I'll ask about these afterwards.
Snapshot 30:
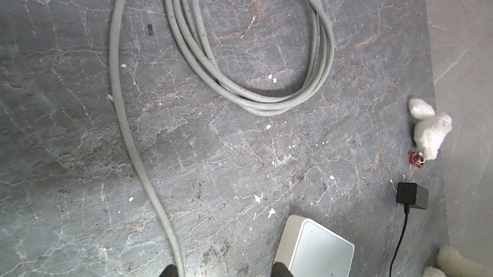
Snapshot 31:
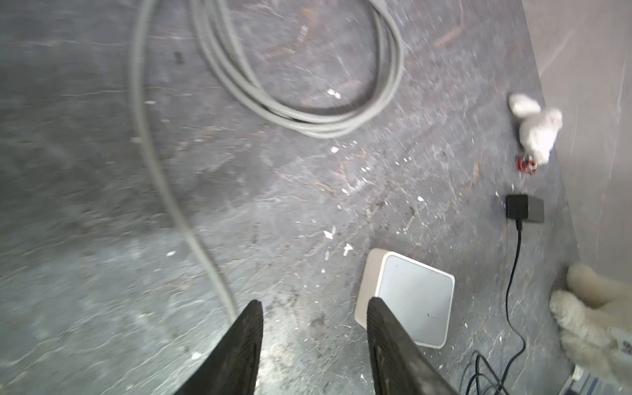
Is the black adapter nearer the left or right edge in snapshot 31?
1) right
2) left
1
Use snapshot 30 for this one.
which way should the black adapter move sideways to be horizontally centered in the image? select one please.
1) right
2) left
2
